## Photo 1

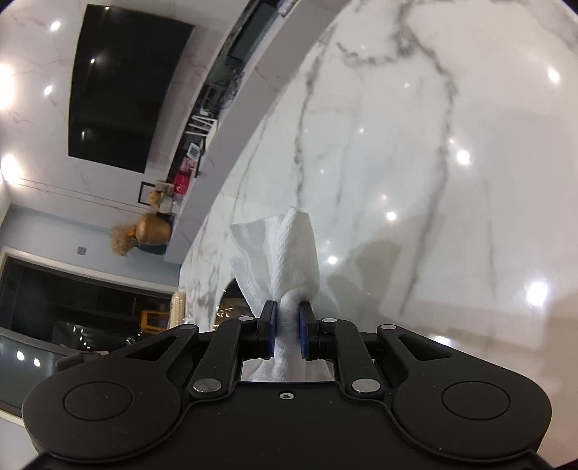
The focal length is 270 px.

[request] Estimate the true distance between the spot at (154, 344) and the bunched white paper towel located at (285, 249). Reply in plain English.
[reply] The distance is about 7.9 centimeters.
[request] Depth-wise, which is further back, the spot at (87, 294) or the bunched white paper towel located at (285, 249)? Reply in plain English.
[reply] The spot at (87, 294) is further away.
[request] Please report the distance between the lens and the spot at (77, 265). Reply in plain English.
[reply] I'd estimate 224.4 centimeters.
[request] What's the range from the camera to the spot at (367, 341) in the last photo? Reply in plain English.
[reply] Depth: 8.9 centimeters.
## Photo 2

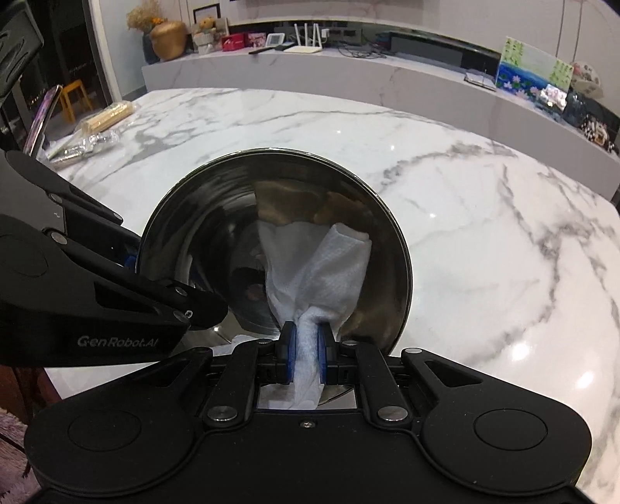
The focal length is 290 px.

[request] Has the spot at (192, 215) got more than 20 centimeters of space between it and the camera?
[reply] No
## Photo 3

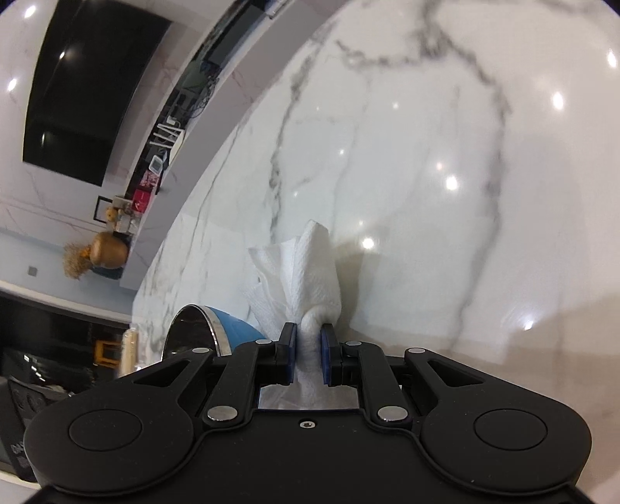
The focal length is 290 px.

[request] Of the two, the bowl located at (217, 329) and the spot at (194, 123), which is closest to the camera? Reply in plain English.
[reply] Looks like the bowl located at (217, 329).
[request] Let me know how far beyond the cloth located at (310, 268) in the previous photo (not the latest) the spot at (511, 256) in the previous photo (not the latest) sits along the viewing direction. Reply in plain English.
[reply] 9.5 centimeters farther.
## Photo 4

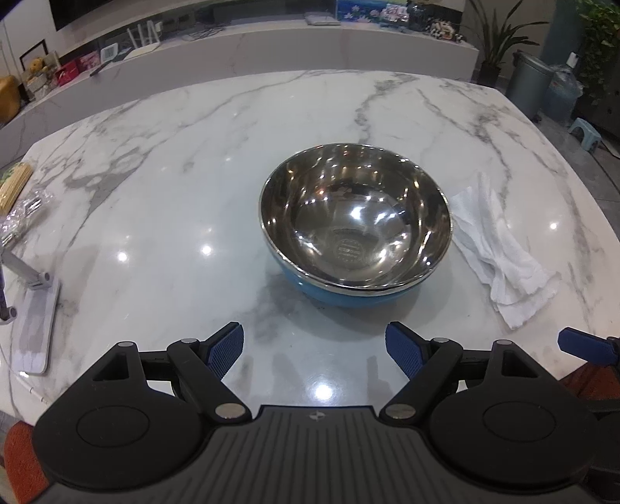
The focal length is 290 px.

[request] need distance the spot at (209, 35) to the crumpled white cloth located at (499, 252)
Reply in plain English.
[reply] roughly 155.7 centimeters
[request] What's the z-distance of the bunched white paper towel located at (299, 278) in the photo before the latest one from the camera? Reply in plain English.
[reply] I'd say 13.5 centimeters.
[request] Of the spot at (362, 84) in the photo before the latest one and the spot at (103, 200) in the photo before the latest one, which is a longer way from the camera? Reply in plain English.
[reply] I'd go with the spot at (103, 200) in the photo before the latest one.
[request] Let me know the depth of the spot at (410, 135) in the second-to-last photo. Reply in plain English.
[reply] Around 17.6 centimeters.
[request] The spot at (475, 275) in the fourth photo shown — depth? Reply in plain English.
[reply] That's 24.5 centimeters.
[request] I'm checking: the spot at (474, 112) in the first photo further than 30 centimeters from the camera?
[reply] No
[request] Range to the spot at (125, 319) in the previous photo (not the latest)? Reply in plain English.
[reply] It's roughly 240.4 centimeters from the lens.
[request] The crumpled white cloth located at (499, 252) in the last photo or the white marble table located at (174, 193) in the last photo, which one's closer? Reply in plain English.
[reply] That's the crumpled white cloth.
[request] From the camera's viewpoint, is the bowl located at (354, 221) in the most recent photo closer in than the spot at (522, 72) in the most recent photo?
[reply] Yes
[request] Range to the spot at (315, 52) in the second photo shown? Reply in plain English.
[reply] Close to 128.2 centimeters.
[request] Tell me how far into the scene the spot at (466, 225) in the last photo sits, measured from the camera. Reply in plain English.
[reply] The spot at (466, 225) in the last photo sits about 26.1 centimeters away.
